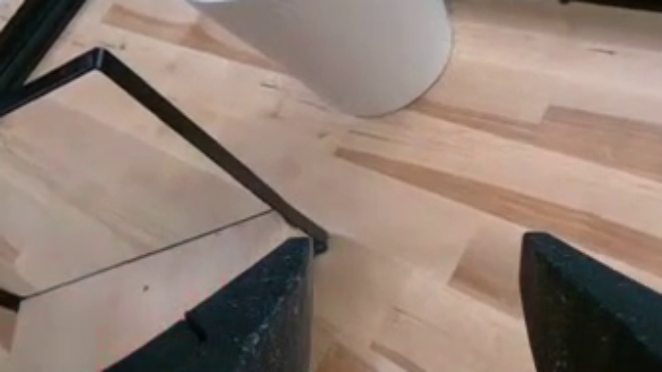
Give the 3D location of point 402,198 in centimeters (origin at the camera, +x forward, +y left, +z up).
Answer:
(36.2, -4.1, -0.7)

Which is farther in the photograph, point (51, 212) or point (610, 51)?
point (51, 212)

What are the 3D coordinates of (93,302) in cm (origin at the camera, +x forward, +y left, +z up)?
(37.9, 13.8, -6.8)

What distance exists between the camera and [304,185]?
40.3 centimetres

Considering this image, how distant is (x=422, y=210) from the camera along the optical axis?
0.352 meters

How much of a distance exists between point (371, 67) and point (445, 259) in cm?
11.2

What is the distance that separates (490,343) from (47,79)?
224 millimetres

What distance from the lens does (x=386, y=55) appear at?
1.131 feet

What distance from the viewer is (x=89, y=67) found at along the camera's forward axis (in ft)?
0.775

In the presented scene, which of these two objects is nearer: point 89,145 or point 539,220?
point 539,220

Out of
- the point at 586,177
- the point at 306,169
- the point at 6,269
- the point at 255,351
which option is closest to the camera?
the point at 255,351

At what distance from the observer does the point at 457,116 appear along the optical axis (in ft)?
1.208

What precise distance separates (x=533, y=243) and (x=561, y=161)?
0.242m

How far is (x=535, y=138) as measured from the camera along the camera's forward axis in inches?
13.26

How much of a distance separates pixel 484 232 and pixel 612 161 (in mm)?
72

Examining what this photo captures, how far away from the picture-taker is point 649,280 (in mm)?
278

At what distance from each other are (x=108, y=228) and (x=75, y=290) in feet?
0.304

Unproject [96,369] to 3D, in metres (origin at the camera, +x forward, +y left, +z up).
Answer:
(0.354, 0.127, -0.099)

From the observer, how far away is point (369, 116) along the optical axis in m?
0.397

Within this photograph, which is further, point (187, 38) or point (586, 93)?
point (187, 38)

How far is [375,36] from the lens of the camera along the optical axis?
330mm

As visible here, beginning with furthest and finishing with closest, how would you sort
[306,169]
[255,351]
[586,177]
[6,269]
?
1. [6,269]
2. [306,169]
3. [586,177]
4. [255,351]

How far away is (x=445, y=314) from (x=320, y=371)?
0.243 ft
